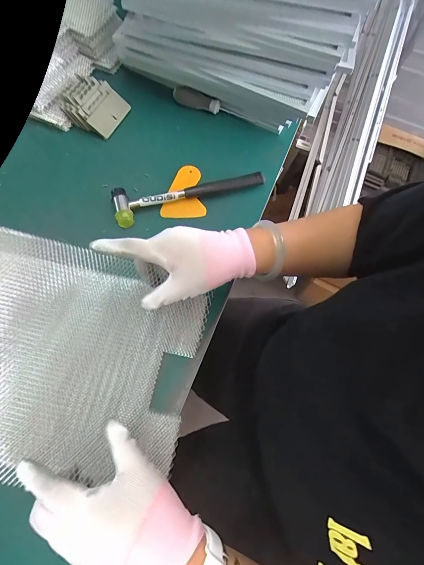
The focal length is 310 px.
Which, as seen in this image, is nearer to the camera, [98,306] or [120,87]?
[98,306]

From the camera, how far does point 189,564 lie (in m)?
0.256

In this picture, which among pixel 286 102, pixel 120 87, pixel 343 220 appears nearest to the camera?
pixel 343 220

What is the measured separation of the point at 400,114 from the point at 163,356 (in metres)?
1.516

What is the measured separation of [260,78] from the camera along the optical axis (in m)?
0.484

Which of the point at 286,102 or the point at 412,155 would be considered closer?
the point at 286,102

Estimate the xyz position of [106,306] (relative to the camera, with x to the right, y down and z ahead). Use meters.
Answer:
(-0.136, 0.030, 0.399)

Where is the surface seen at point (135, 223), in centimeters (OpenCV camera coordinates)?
(-11.7, -9.0, 47.3)

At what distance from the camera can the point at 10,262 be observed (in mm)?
375

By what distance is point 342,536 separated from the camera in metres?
0.217

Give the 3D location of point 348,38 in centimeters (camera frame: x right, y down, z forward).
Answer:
(18.9, -33.7, 42.5)

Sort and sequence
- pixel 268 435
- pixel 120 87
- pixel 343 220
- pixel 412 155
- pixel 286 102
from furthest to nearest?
pixel 412 155 → pixel 120 87 → pixel 286 102 → pixel 343 220 → pixel 268 435

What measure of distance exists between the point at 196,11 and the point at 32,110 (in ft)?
1.002

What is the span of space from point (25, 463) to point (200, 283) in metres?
0.237

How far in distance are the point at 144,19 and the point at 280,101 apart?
24.2 centimetres

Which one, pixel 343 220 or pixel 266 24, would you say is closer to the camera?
pixel 343 220

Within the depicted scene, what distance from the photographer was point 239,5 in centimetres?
42.5

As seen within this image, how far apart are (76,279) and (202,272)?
16.3 centimetres

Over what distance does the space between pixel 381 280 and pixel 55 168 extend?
1.731 feet

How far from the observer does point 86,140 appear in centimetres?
54.2

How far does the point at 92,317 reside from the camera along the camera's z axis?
1.290 ft

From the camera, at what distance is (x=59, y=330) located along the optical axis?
377mm

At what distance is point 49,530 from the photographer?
10.26 inches
